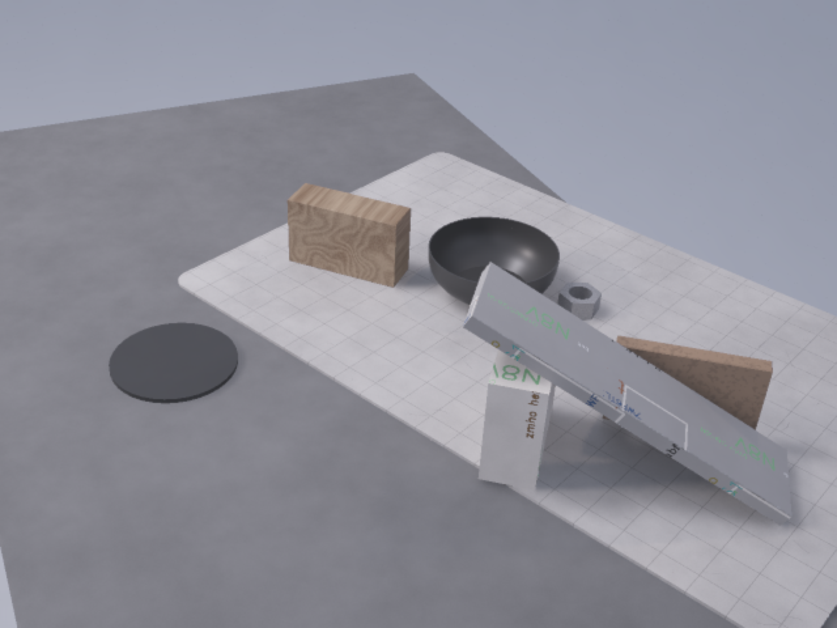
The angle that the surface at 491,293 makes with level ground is 27 deg.
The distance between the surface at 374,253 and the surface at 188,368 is 19.5 centimeters.
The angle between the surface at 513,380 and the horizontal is 1 deg.
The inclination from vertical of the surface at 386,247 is 0 deg.
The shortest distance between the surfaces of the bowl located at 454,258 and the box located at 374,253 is 2.1 centimeters.
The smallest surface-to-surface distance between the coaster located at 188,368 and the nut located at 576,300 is 27.6 centimeters.
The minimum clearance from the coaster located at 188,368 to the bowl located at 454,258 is 17.9 centimeters.
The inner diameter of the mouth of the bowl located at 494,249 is 11.1 centimeters.
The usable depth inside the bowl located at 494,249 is 3.9 centimeters.
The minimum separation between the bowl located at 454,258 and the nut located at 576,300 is 1.0 centimeters.
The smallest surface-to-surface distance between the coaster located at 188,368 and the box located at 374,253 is 12.0 centimeters.
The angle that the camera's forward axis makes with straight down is 55 deg.
